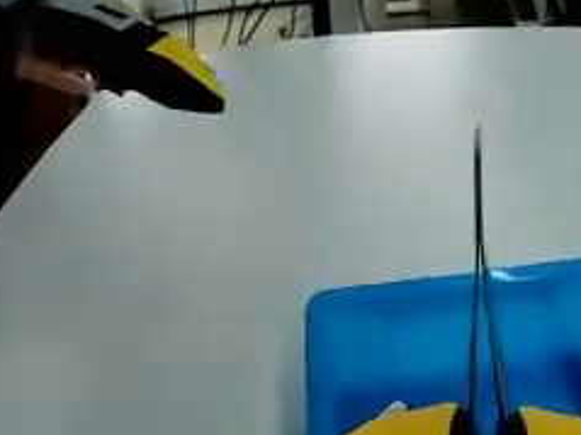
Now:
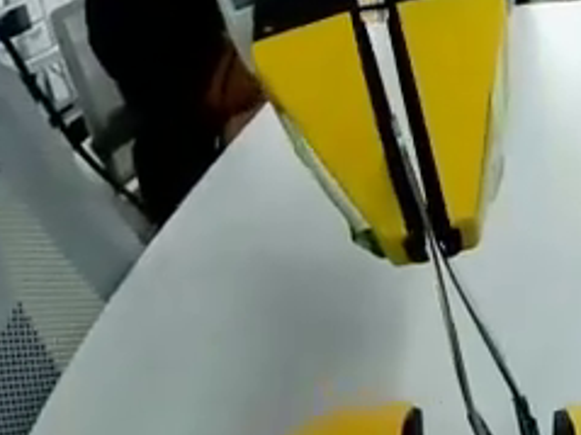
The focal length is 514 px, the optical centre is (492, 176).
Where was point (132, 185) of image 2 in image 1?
out of view
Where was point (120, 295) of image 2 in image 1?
out of view
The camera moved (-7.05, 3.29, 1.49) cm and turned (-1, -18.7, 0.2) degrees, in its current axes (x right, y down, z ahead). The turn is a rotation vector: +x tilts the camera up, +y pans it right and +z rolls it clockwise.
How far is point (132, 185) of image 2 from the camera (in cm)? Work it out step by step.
Same point in image 1: out of view, so can't triangulate
Estimated depth ≈ 104.0 cm
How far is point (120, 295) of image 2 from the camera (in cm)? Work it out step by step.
Same point in image 1: out of view, so can't triangulate
Estimated depth ≈ 22.9 cm
